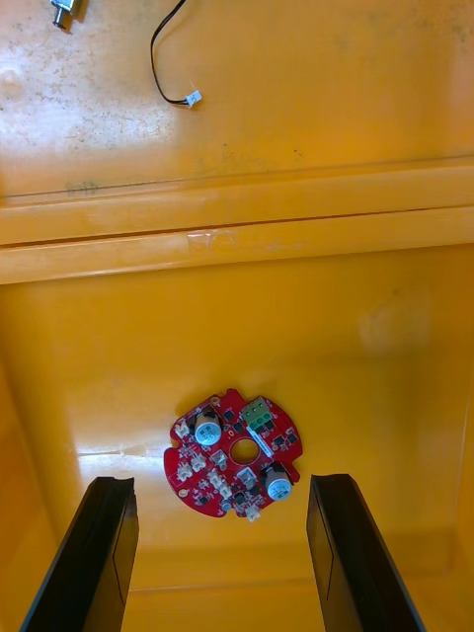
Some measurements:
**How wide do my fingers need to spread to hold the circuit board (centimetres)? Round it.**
9 centimeters

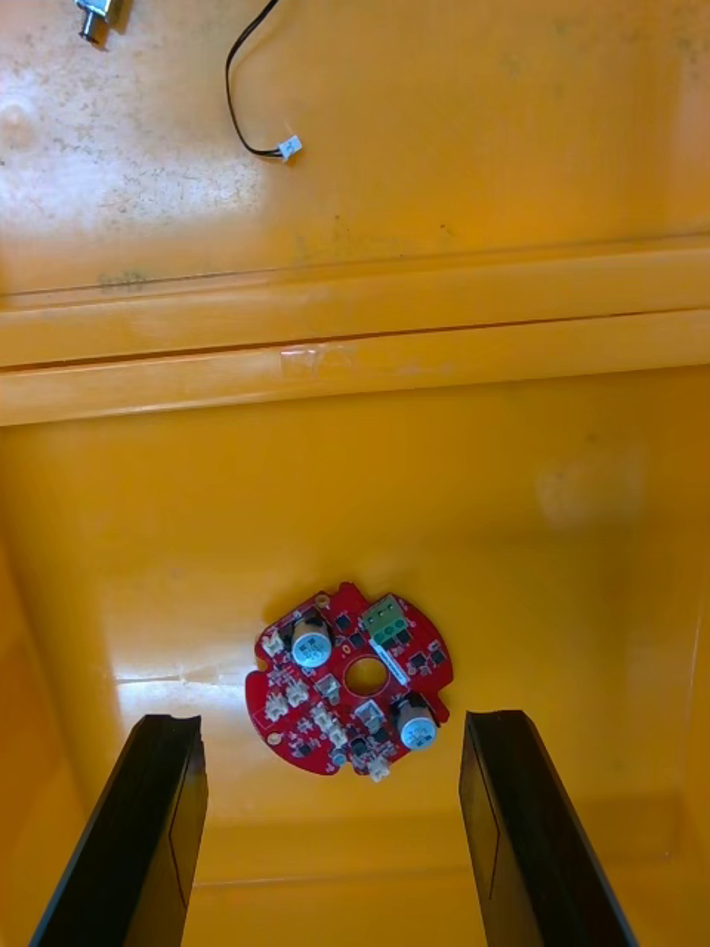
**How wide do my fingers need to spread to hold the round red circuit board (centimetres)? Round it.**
9 centimeters

